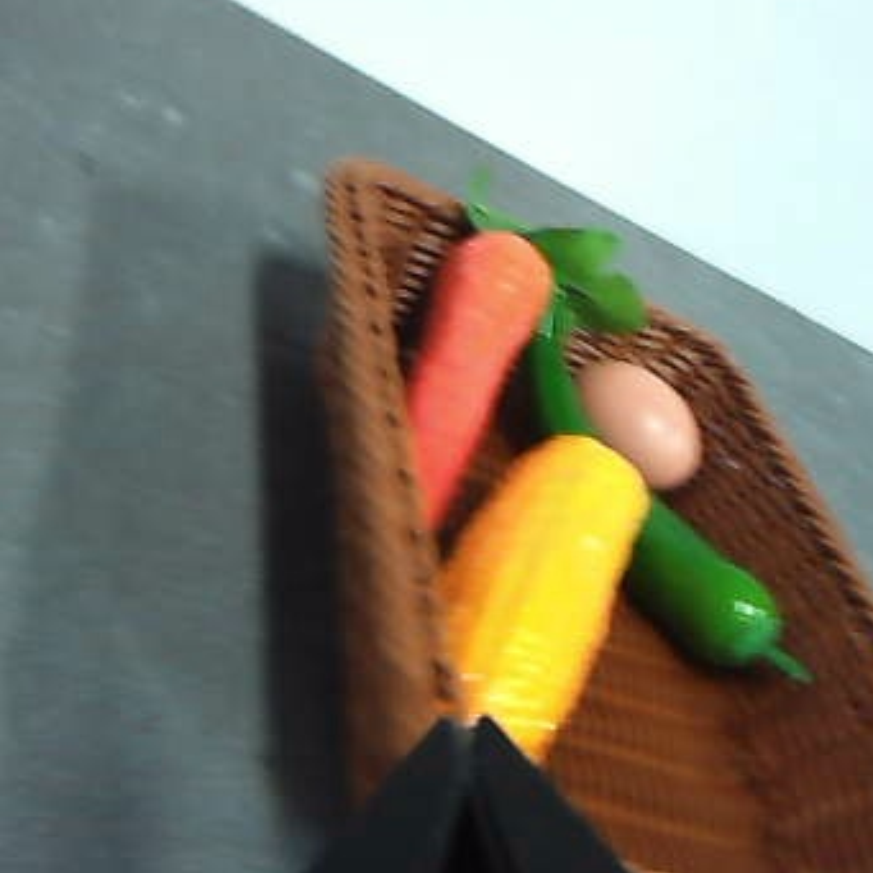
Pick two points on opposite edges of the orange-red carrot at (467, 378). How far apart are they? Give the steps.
Real size ≈ 2.9 cm
Edges: (419, 355), (499, 394)
Size in pixels = √((499 - 419)² + (394 - 355)²) = 89 px
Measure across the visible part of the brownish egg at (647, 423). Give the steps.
Real size ≈ 5.7 cm
Edges: (590, 366), (695, 471)
Size in pixels = √((695 - 590)² + (471 - 366)²) = 148 px
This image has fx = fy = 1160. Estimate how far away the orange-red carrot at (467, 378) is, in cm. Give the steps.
Distance from the camera = focal length × real size / size in pixels = 1160 × 2.9 / 89 = 37.8 cm
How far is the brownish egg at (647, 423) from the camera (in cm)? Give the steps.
Distance from the camera = focal length × real size / size in pixels = 1160 × 5.7 / 148 = 44.7 cm
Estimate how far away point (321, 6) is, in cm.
68.7
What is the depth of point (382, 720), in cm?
23.2
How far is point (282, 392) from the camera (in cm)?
39.2
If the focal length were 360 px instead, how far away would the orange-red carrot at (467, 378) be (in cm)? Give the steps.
Distance from the camera = focal length × real size / size in pixels = 360 × 2.9 / 89 = 11.7 cm
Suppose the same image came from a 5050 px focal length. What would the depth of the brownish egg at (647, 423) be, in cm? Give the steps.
Distance from the camera = focal length × real size / size in pixels = 5050 × 5.7 / 148 = 194.5 cm
